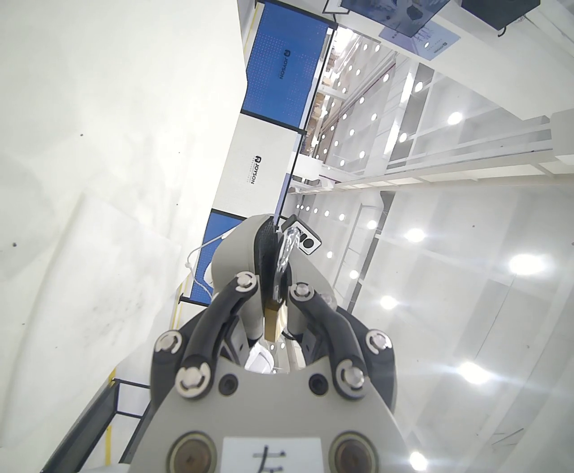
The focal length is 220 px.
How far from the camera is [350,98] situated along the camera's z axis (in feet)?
31.67

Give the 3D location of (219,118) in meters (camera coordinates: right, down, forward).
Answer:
(-0.125, -0.253, 0.448)

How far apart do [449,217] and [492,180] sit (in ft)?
4.90

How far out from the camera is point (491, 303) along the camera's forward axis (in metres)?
5.09

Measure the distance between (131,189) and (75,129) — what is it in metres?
0.09

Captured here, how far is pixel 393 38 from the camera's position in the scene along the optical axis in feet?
8.64

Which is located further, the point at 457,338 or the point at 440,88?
the point at 440,88

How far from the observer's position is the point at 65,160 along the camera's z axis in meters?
0.13

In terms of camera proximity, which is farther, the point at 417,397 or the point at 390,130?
the point at 390,130

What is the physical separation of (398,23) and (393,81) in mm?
8229

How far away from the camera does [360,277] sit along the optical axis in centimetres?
925.4

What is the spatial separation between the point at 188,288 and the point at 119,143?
3.95 m

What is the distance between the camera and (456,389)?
536.4 cm

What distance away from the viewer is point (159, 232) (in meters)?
0.33

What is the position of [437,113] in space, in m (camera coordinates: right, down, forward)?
(5.606, -4.344, 7.199)

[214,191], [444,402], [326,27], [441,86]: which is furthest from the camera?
[441,86]

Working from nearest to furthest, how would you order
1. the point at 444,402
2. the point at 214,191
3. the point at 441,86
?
the point at 214,191 < the point at 444,402 < the point at 441,86

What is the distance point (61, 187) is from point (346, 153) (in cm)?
1127.2

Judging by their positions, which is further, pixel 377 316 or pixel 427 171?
pixel 377 316

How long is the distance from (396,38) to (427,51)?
1.559ft

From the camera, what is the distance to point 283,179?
3.15 meters

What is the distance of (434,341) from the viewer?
6.15 m

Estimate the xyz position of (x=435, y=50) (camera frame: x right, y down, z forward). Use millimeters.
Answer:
(2065, -2463, 2582)
